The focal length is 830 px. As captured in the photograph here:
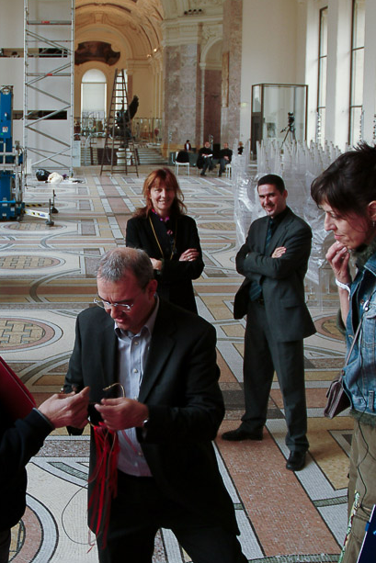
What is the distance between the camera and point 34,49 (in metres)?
26.9

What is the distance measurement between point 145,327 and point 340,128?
2288cm

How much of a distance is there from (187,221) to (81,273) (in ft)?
18.9

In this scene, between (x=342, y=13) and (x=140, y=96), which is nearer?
(x=342, y=13)

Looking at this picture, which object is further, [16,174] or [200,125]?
[200,125]

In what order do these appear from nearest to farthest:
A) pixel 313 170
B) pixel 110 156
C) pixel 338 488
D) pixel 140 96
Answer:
pixel 338 488 → pixel 313 170 → pixel 110 156 → pixel 140 96

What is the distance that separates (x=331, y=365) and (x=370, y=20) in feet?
54.4

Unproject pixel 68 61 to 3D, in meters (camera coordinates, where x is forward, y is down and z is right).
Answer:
(26.75, -7.07, -3.84)

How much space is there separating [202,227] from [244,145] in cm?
1211

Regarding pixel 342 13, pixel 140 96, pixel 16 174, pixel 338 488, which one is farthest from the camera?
pixel 140 96

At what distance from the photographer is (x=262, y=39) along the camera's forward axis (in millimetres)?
28954

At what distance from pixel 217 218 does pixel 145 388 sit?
1488cm

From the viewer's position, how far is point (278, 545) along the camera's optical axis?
155 inches

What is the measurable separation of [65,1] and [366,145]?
26.2 meters

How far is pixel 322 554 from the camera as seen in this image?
3.85 m

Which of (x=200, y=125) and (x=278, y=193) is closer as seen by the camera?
(x=278, y=193)

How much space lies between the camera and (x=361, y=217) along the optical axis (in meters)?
2.36

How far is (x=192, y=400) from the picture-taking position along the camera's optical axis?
2657 mm

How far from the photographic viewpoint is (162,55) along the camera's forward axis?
144 ft

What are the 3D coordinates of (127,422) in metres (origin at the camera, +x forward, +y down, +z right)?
(2.42, 0.41, -0.18)

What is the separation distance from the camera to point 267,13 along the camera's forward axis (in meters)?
28.8

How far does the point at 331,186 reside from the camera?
2358mm

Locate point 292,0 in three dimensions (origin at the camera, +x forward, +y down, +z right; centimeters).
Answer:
(2895, -956, 354)
